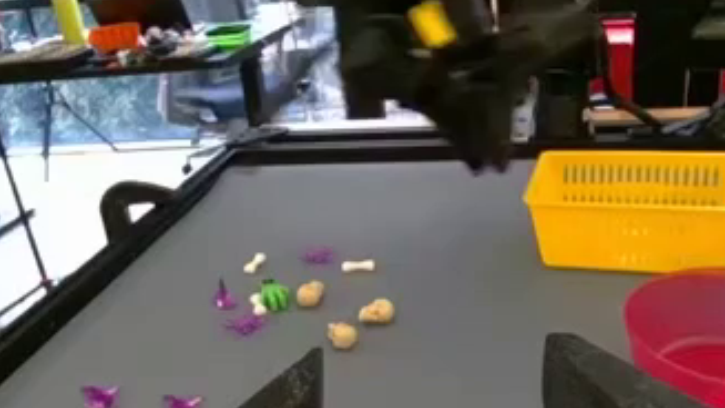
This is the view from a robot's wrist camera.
Estimate, in the real 3D scene, the distance from pixel [442, 160] to pixel [227, 386]. Give it in m. A rough figure will do.
=> 0.41
Find the difference in distance from the camera, pixel [78, 116] versus pixel [508, 211]. Give it in m. A rough figure will do.
=> 3.06
How far off is pixel [681, 23] from whoever took this picture in m? A rough figure will do.
=> 1.03
I need to know: is pixel [442, 160] over 1.7 meters from the camera? (yes/no)
=> No
Calculate the distance from pixel [508, 211] to pixel [78, 116]. Give it in m. A rough figure will do.
=> 3.48
As seen in the photo, which lies farther from the camera: pixel [12, 213] or pixel [227, 386]?
=> pixel [12, 213]
